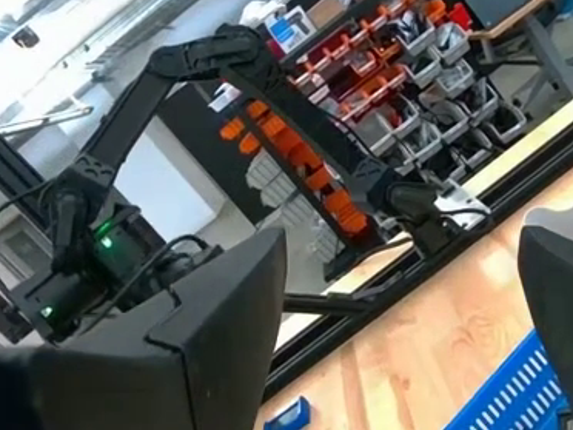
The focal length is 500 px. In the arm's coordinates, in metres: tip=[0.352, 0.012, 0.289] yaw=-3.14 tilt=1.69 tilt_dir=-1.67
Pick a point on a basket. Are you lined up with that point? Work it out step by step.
Basket: pixel (516, 403)
Spot straight below the gripper: below the picture
Error right in the picture ≈ -0.048 m
Error up in the picture ≈ 0.235 m
Picture right, in the arm's axes = (cos(yaw), sin(yaw)) = (cos(-3.14), sin(-3.14)) = (-1.000, -0.002)
Picture up, in the arm's axes = (-sin(yaw), cos(yaw)) = (0.002, -1.000)
Move = error right × picture right + error up × picture up = -0.048 × (-1.000, -0.002) + 0.235 × (0.002, -1.000) = (0.048, -0.235) m
Goal = tip + move = (0.352, 0.012) + (0.048, -0.235) = (0.400, -0.223) m
Length of the move = √(0.048² + (-0.235)²) = 0.240 m
Lined up (within 0.02 m)? 0.240 ≥ 0.02, so no
